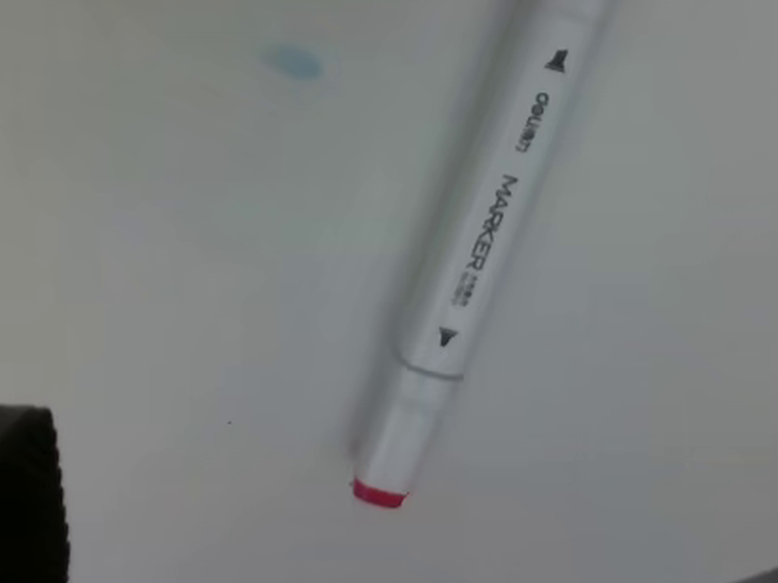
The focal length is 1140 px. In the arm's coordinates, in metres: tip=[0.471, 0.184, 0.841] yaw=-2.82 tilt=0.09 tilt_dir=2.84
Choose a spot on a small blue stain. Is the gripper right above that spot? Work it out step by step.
Small blue stain: at (294, 63)
Where the gripper would land: (391, 68)
Gap right in the image ≈ -0.019 m
Gap up in the image ≈ 0.001 m
Image right, in the arm's axes = (cos(yaw), sin(yaw)) = (cos(-2.82), sin(-2.82)) = (-0.949, -0.316)
Image up, in the arm's axes = (-sin(yaw), cos(yaw)) = (0.316, -0.949)
Move = gap right × image right + gap up × image up = -0.019 × (-0.949, -0.316) + 0.001 × (0.316, -0.949) = (0.018, 0.005) m
New position = tip + move = (0.471, 0.184) + (0.018, 0.005) = (0.489, 0.189) m
Length of the move = √(0.018² + 0.005²) = 0.019 m
Lined up (within 0.02 m)? 0.019 < 0.02, so yes
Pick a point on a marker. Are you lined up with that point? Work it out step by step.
Marker: at (411, 415)
Where the gripper would land: (391, 68)
Gap right in the image ≈ 0.003 m
Gap up in the image ≈ -0.075 m
Image right, in the arm's axes = (cos(yaw), sin(yaw)) = (cos(-2.82), sin(-2.82)) = (-0.949, -0.316)
Image up, in the arm's axes = (-sin(yaw), cos(yaw)) = (0.316, -0.949)
Move = gap right × image right + gap up × image up = 0.003 × (-0.949, -0.316) + (-0.075) × (0.316, -0.949) = (-0.027, 0.070) m
New position = tip + move = (0.471, 0.184) + (-0.027, 0.070) = (0.444, 0.254) m
Length of the move = √((-0.027)² + 0.070²) = 0.075 m
Lined up (within 0.02 m)? 0.075 ≥ 0.02, so no
